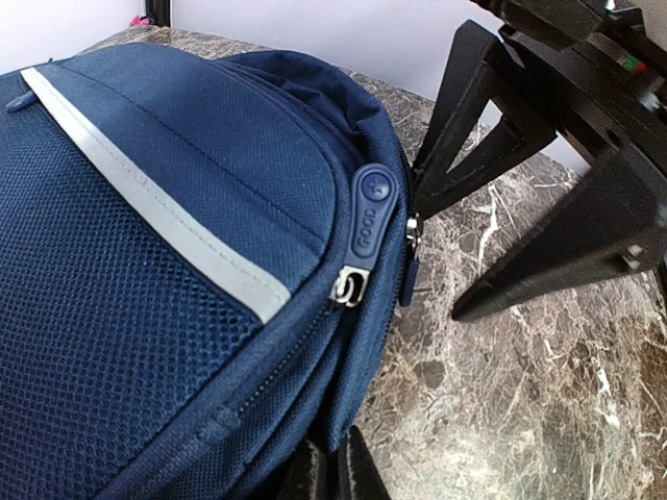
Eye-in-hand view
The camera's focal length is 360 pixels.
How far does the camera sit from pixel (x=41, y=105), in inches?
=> Its depth is about 4.3 in.
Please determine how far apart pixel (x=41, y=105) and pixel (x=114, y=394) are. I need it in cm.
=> Looks like 12.9 cm.
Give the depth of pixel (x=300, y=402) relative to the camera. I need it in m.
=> 0.078 m or so.
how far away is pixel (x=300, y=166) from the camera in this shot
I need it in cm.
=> 9.7 cm, roughly.
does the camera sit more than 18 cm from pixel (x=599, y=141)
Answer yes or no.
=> No
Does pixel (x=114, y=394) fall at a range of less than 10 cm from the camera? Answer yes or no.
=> Yes
